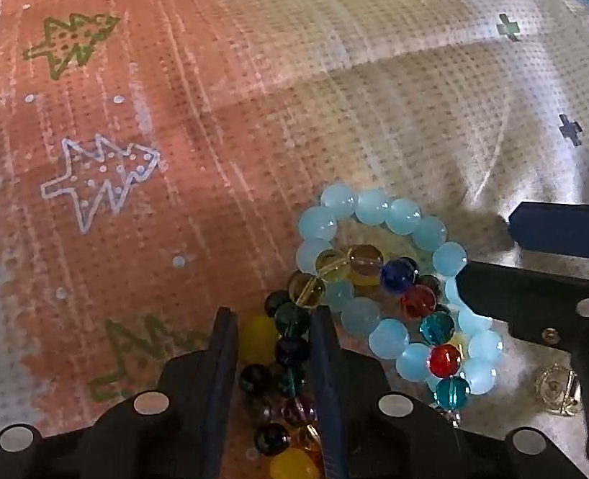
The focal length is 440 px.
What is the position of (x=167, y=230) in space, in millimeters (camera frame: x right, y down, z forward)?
(-40, -3, 135)

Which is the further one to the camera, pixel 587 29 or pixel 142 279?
pixel 587 29

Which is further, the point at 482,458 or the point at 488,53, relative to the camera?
the point at 488,53

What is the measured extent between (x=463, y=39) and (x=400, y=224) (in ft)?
0.32

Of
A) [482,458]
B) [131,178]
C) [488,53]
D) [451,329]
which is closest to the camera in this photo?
[482,458]

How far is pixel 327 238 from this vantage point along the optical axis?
0.443 ft

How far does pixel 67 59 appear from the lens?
151 mm

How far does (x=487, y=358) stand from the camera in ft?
0.41

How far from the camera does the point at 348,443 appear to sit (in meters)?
0.07

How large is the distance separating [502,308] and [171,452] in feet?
0.30

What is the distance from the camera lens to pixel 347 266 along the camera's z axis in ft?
0.41

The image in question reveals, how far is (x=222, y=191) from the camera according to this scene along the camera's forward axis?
14.2cm

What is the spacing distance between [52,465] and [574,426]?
160 millimetres

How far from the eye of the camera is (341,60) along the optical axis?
0.16 meters

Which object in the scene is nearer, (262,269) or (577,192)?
(262,269)

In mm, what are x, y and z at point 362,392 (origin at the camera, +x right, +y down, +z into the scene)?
(14, 31, 86)

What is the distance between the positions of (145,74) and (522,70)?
16.2cm

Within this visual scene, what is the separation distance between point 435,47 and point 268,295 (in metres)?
0.12

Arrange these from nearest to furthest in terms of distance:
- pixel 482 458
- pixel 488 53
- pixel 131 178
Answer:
pixel 482 458 → pixel 131 178 → pixel 488 53

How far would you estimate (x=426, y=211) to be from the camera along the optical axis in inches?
5.74

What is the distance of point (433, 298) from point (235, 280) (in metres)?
0.06

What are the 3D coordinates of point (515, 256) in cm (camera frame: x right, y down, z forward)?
(8.0, 0.7, 14.5)

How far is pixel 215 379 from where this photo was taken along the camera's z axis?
0.09m
